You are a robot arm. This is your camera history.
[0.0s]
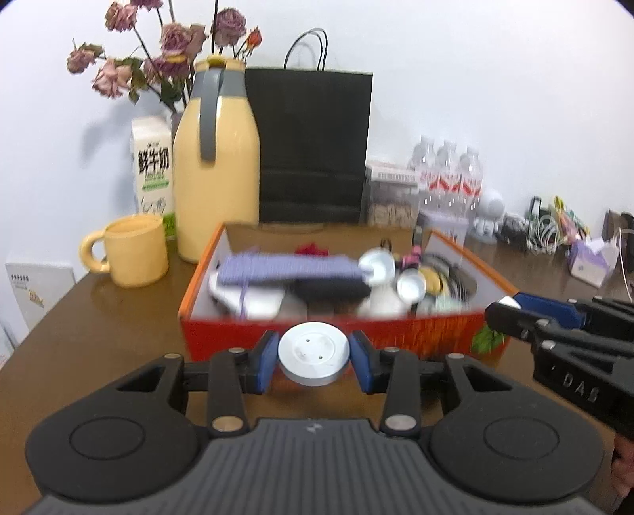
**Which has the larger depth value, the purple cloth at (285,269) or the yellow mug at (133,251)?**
The yellow mug

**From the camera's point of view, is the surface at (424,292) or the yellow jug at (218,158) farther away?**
The yellow jug at (218,158)

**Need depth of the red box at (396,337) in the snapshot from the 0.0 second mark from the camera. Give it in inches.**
9.1 in

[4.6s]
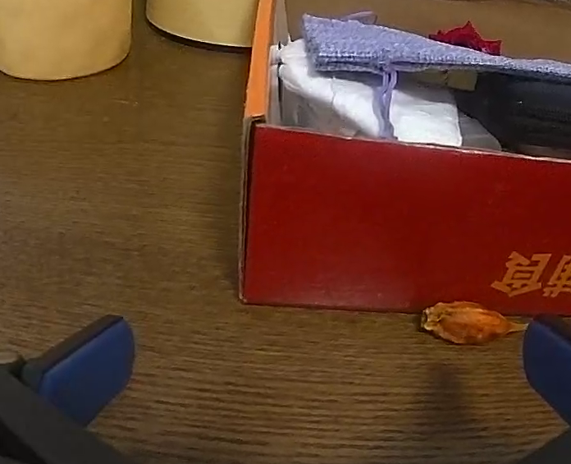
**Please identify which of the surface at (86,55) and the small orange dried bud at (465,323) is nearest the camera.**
The small orange dried bud at (465,323)

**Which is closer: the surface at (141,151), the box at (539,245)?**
The box at (539,245)

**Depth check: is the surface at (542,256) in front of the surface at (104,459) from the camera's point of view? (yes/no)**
No

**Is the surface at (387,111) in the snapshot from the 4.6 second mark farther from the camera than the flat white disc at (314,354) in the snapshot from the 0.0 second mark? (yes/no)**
Yes

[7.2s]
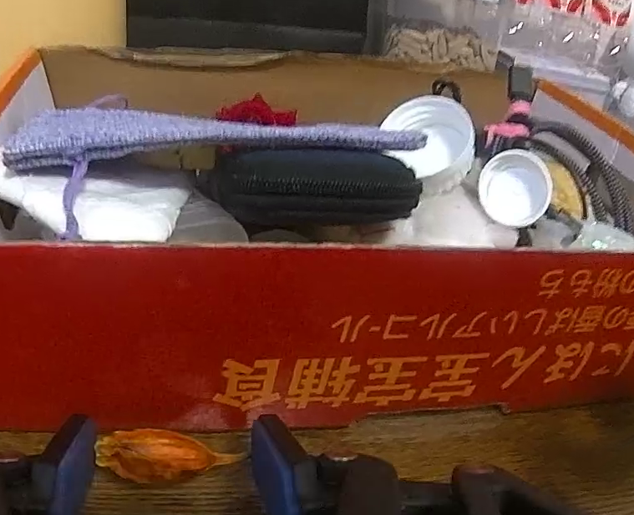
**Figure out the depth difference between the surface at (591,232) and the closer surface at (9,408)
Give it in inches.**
2.3 in

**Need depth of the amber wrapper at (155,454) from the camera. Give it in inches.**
6.3 in

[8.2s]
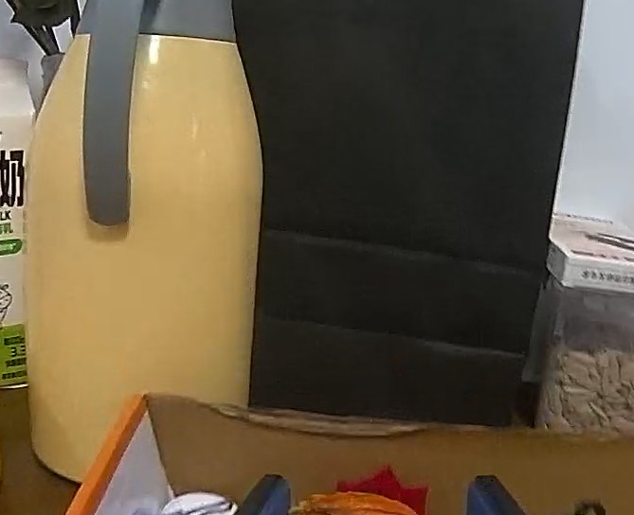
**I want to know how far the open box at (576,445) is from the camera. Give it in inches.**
13.8 in

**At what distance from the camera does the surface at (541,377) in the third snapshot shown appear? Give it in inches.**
8.1 in

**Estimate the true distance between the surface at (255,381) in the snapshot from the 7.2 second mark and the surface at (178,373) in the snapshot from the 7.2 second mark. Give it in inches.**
0.9 in

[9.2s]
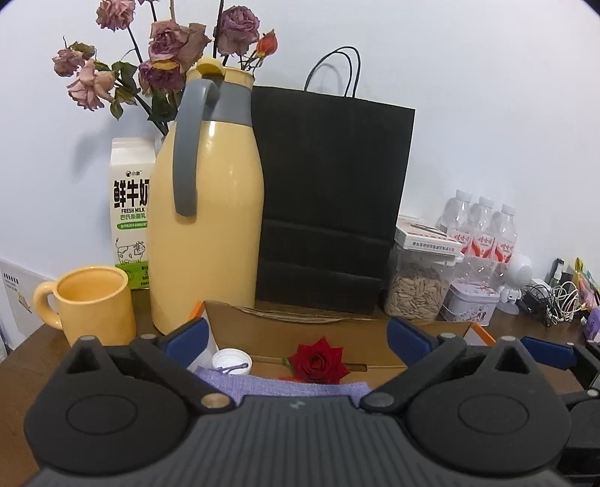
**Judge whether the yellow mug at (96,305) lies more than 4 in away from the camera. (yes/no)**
Yes

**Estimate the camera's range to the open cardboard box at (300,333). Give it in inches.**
11.2 in

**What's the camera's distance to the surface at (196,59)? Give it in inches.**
11.2 in

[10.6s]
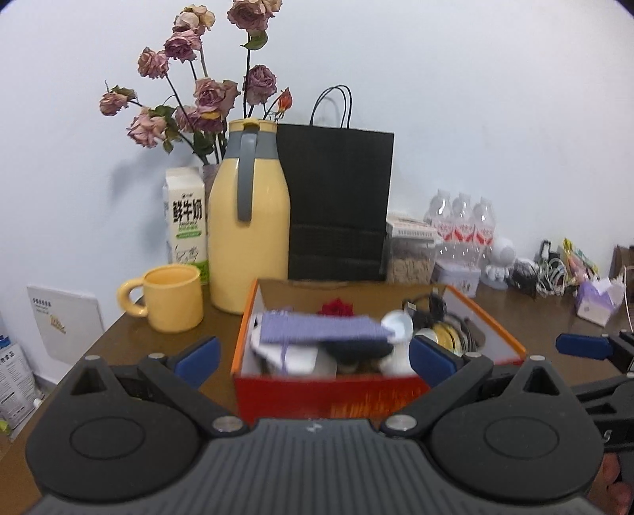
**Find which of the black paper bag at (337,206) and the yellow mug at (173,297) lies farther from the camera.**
The black paper bag

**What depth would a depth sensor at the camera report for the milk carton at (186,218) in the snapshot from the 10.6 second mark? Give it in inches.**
20.3 in

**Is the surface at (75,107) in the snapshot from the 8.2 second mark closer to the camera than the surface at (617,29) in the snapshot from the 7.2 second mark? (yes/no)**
Yes

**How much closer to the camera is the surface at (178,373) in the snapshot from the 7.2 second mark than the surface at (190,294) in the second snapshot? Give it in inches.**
1.9 in

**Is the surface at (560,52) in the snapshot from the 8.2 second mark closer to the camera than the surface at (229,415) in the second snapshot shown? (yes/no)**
No

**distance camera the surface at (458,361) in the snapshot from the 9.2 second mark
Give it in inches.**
3.1 in

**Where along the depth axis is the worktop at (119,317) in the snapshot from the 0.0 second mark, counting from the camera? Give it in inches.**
11.5 in

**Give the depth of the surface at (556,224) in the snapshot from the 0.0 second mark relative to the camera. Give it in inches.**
24.6 in

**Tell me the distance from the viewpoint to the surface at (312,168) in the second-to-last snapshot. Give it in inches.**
15.4 in

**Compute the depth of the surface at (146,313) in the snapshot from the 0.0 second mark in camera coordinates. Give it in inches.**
12.2 in

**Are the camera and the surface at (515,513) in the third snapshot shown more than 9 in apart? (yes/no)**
No

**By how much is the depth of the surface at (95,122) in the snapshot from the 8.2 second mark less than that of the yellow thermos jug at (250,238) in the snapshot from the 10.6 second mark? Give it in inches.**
5.5 in

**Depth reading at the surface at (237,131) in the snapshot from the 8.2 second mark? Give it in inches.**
14.6 in

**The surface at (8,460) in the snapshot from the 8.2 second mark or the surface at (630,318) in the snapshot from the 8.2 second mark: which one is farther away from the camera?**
The surface at (630,318) in the snapshot from the 8.2 second mark

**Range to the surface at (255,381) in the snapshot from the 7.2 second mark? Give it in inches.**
6.9 in

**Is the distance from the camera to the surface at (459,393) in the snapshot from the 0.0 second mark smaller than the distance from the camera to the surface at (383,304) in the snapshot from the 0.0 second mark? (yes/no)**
Yes

